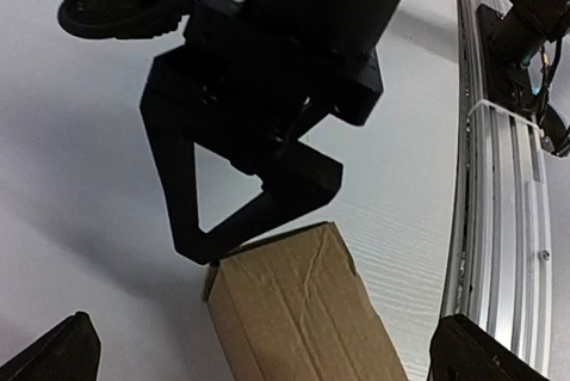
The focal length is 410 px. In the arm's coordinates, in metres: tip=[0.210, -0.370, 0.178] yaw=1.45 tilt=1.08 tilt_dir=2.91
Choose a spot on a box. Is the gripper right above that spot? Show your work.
Box: at (314, 360)
Going straight down, the gripper lands at: (209, 374)
Offset right in the image ≈ 0.036 m
Offset up in the image ≈ 0.002 m
Image right, in the arm's axes = (cos(yaw), sin(yaw)) = (cos(1.45), sin(1.45)) = (0.121, 0.993)
Image up, in the arm's axes = (-sin(yaw), cos(yaw)) = (-0.993, 0.121)
Move = offset right · image right + offset up · image up = 0.036 · (0.121, 0.993) + 0.002 · (-0.993, 0.121) = (0.002, 0.036) m
Goal = tip + move = (0.210, -0.370) + (0.002, 0.036) = (0.212, -0.334) m
Distance to move = √(0.002² + 0.036²) = 0.036 m
Lined up (within 0.02 m)? 0.036 ≥ 0.02, so no
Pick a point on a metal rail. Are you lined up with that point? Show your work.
Metal rail: at (499, 260)
Going straight down, the gripper lands at: (209, 374)
Offset right in the image ≈ 0.243 m
Offset up in the image ≈ 0.081 m
Image right, in the arm's axes = (cos(yaw), sin(yaw)) = (cos(1.45), sin(1.45)) = (0.121, 0.993)
Image up, in the arm's axes = (-sin(yaw), cos(yaw)) = (-0.993, 0.121)
Move = offset right · image right + offset up · image up = 0.243 · (0.121, 0.993) + 0.081 · (-0.993, 0.121) = (-0.051, 0.251) m
Goal = tip + move = (0.210, -0.370) + (-0.051, 0.251) = (0.159, -0.119) m
Distance to move = √((-0.051)² + 0.251²) = 0.256 m
Lined up (within 0.02 m)? 0.256 ≥ 0.02, so no
